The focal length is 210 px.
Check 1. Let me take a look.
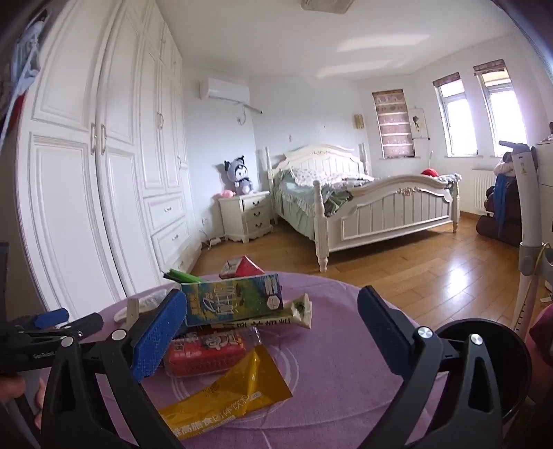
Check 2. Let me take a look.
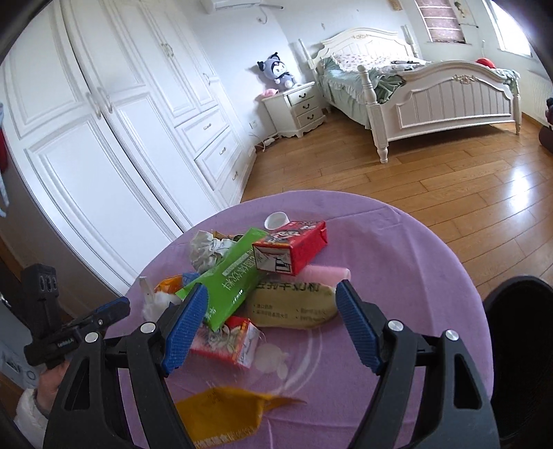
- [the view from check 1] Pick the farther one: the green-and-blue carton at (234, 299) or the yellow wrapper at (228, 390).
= green-and-blue carton
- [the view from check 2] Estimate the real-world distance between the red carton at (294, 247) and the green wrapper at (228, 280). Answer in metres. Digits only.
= 0.08
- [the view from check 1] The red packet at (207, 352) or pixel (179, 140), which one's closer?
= red packet at (207, 352)
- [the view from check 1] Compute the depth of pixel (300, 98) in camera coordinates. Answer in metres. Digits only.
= 3.28
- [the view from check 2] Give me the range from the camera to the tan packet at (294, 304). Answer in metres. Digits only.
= 0.20
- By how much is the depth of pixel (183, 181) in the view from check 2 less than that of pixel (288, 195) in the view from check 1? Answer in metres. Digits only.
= 1.50
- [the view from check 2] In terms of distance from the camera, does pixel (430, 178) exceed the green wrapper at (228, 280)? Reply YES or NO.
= YES
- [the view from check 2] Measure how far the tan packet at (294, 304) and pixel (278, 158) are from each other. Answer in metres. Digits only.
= 2.12
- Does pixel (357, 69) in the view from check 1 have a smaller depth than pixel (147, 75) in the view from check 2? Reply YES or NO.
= NO
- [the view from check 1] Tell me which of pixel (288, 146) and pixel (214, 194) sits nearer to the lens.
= pixel (214, 194)
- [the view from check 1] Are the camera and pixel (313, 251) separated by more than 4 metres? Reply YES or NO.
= NO
